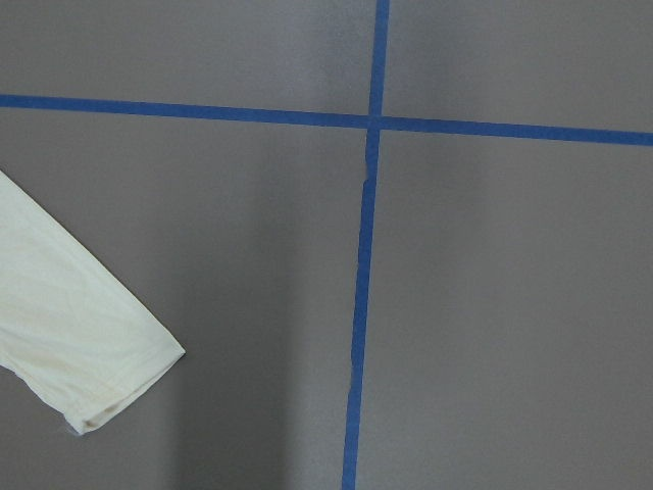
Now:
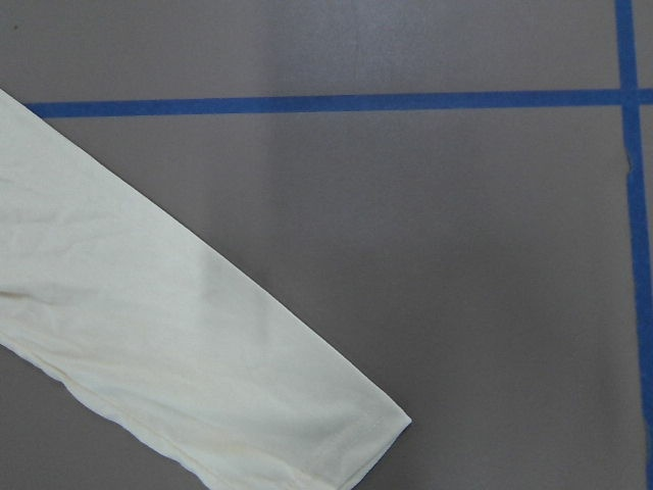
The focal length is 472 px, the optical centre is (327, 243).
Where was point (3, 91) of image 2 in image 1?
out of view
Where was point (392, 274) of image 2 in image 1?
[183, 243]
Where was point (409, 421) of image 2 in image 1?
[183, 351]
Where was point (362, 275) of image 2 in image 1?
[161, 242]
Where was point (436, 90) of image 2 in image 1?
[230, 104]
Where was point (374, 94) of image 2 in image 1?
[183, 103]
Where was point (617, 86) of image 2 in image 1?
[367, 113]
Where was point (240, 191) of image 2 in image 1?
[73, 170]
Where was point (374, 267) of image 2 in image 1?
[170, 237]
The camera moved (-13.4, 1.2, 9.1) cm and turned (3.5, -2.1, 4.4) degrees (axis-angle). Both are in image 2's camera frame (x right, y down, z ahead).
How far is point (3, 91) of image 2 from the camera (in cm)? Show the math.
Same point in image 1: out of view, so can't triangulate
Estimated depth ~ 30.1 cm
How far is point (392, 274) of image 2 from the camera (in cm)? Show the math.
Same point in image 1: (183, 243)
Lens distortion: small
Without the rotation = (183, 243) rotated by (-3.5, 2.1, -4.4) degrees = (203, 282)
Shift in x = 203 - 392 = -189 px
Pixels from centre = 203 - 327 = -124 px
Depth = (focal length * move right - pixels from centre * move ahead) / shift = (472 * (-13.4) - (-124) * 9.1) / (-189) = (-6324.8 - (-1128.4)) / (-189) = -5196.4 / (-189) = 27.5 cm
